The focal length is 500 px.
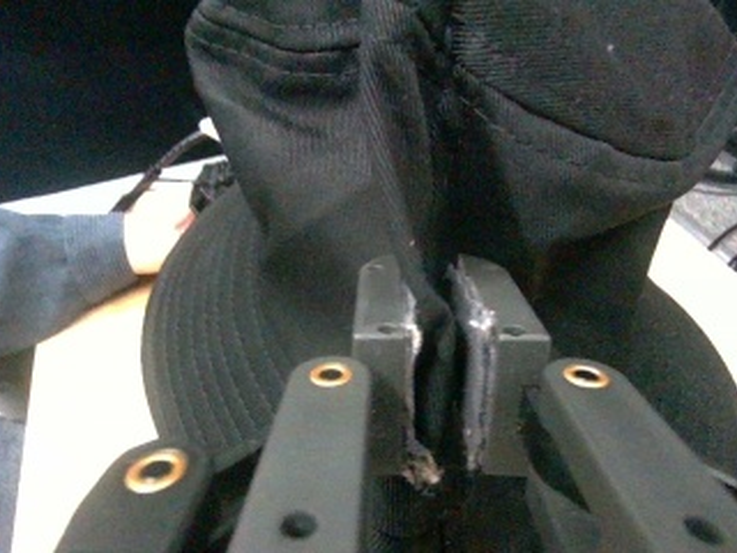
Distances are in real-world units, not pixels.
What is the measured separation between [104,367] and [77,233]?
117mm

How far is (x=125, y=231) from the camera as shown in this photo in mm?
444

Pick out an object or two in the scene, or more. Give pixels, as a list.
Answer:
- black hat (535,127)

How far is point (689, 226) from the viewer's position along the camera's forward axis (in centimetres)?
128.2

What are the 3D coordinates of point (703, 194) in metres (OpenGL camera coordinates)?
(0.925, 0.226, -1.353)

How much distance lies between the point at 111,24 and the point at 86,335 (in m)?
0.464

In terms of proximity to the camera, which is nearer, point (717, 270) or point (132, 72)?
point (717, 270)

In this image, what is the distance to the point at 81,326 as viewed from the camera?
462 mm

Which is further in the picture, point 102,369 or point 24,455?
point 102,369

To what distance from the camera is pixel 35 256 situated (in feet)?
1.399

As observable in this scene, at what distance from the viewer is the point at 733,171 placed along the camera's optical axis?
4.601 ft

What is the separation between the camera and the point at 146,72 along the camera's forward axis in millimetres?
734

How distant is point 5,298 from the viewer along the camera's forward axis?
1.385 ft

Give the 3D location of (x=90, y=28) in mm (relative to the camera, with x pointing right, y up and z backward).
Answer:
(-371, 332, -673)

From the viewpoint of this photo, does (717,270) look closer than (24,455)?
No

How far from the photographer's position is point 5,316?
1.403 feet

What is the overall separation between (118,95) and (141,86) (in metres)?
0.036

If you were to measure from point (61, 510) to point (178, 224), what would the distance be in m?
0.239
